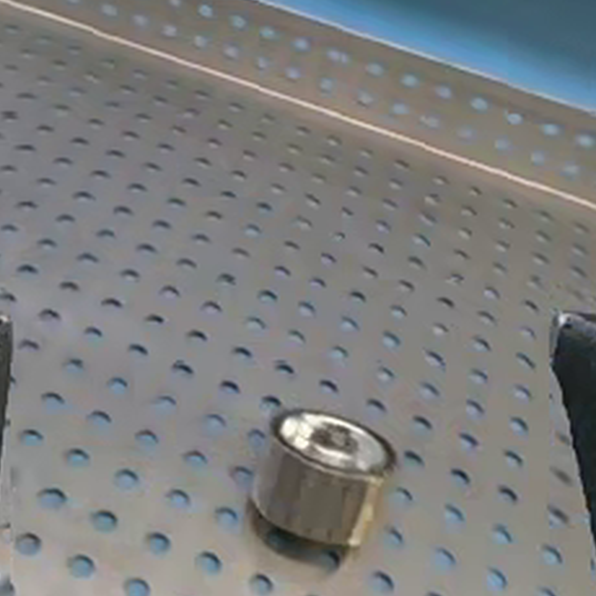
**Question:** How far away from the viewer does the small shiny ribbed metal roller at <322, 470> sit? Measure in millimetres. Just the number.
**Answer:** 263

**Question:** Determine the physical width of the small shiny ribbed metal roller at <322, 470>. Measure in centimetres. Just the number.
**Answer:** 3.1

